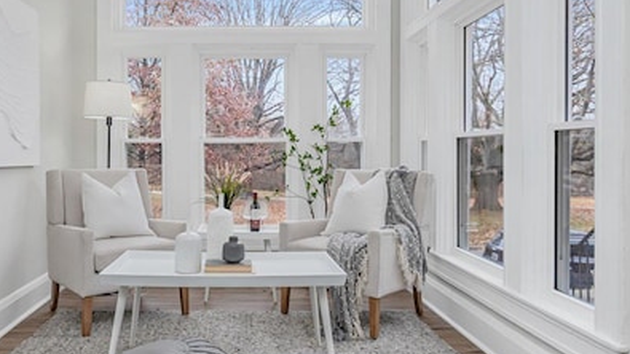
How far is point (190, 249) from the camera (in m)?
2.471
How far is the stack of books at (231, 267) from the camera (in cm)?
256.0
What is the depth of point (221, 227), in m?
2.736
